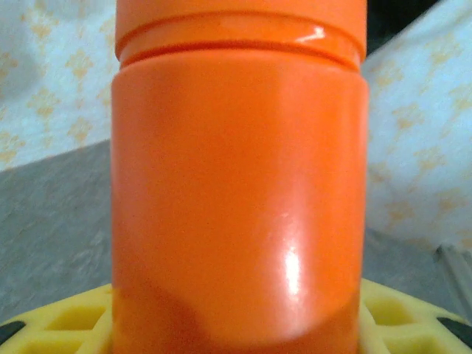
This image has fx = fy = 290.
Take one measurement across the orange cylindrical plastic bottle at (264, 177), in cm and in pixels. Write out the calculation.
True size ~ 5.1 cm
Edge pixels: (112, 177), (363, 177)
Apparent size = 363 - 112 = 251 px
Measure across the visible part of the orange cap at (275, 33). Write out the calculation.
True size ~ 5.0 cm
Edge pixels: (116, 33), (365, 33)
Apparent size = 365 - 116 = 249 px
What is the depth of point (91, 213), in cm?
41.7
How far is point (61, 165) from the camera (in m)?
0.508
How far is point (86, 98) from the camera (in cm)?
55.7
